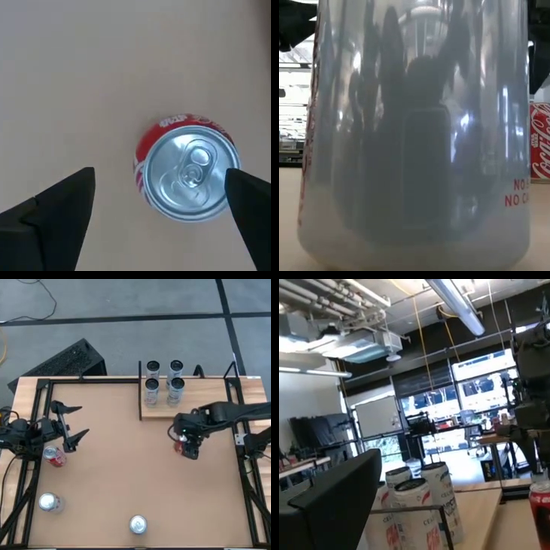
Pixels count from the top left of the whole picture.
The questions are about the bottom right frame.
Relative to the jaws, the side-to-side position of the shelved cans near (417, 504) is 0.05 metres to the left.
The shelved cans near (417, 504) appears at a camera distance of 0.37 metres.
